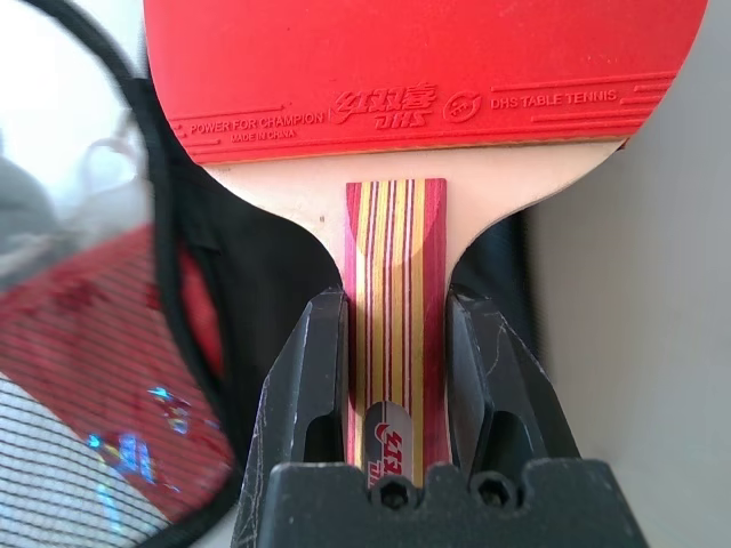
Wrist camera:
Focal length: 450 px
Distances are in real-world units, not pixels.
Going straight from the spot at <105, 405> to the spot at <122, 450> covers 0.023 m.
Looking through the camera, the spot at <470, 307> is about 0.105 m away.
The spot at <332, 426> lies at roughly 0.082 m from the camera.
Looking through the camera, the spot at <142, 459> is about 0.208 m away.
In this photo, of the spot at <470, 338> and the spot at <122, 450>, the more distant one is the spot at <122, 450>.
